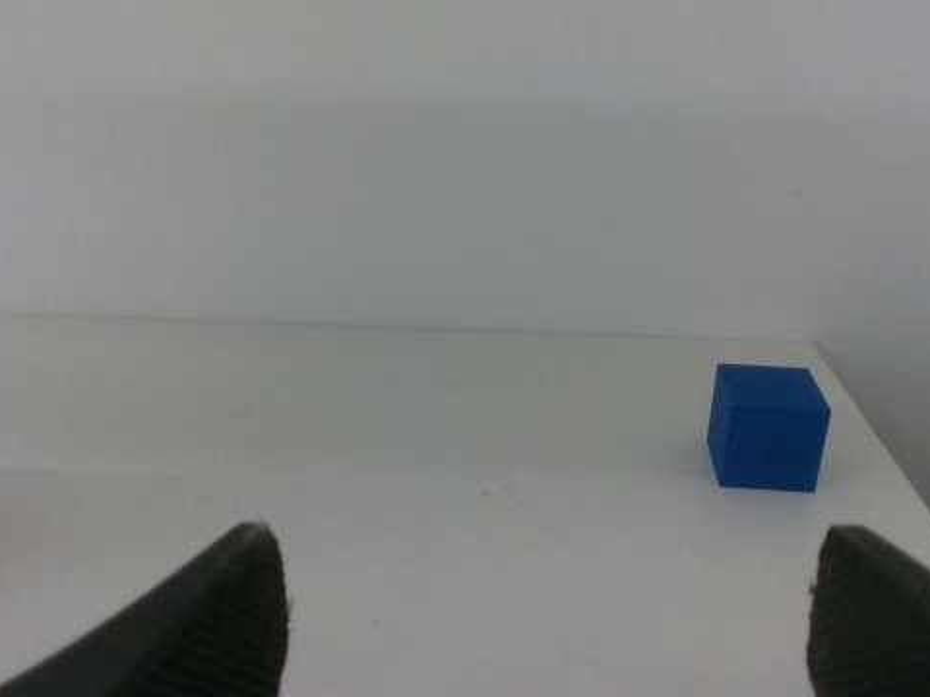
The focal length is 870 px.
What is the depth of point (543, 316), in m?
0.69
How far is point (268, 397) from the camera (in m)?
0.56
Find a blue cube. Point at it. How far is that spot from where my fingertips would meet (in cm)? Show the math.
Where the fingertips would meet: pixel (548, 589), depth ≈ 11.9 cm
Blue cube: pixel (770, 426), depth ≈ 46.7 cm
Forward = object depth − fingertip depth = 46.7 − 11.9 = 34.8 cm
Right of the fingertips ≈ 13.9 cm
Down from the fingertips ≈ 0.7 cm
Total distance = √(forward² + right² + down²) = √(34.8² + 13.9² + 0.7²) = 37.5 cm
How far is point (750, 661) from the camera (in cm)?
36.2
